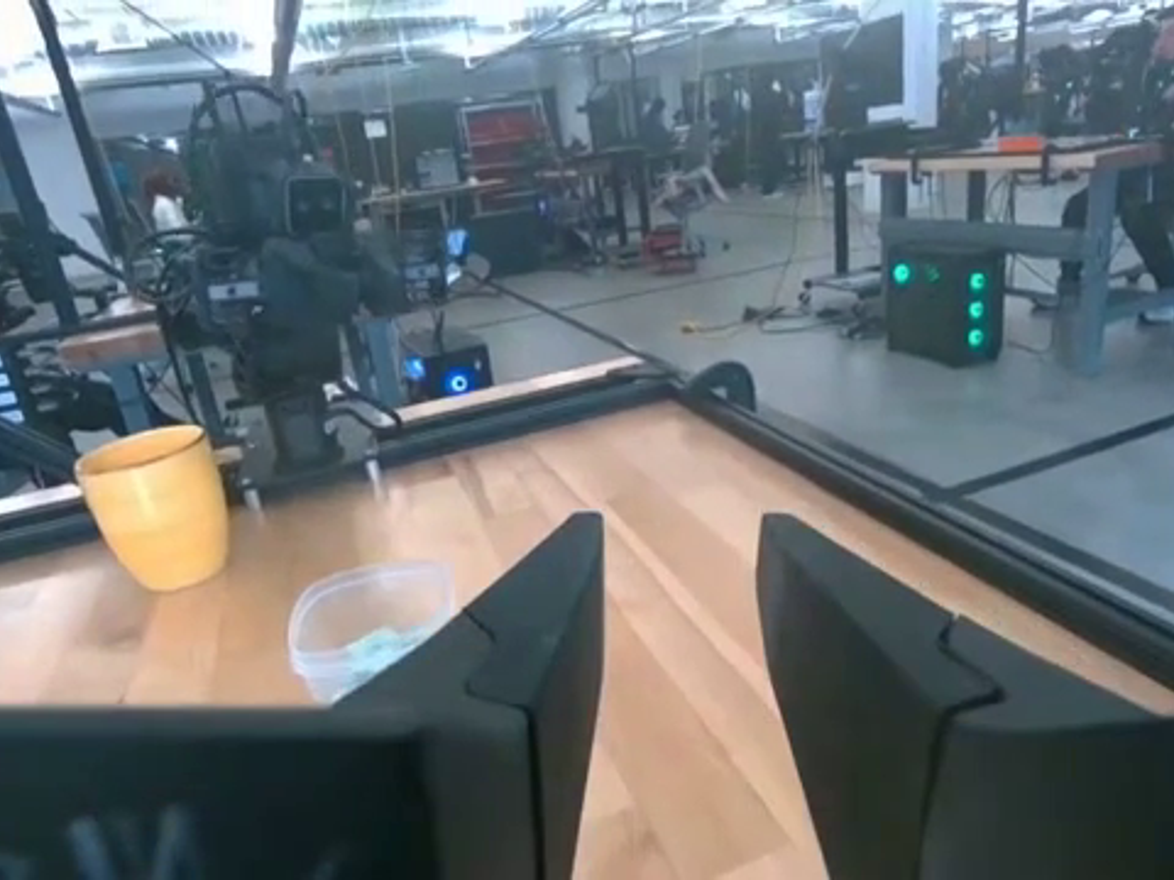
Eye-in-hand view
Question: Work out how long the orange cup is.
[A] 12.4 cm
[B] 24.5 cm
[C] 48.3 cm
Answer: A

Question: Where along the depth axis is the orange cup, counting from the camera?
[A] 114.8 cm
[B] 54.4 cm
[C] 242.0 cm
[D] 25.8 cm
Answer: B

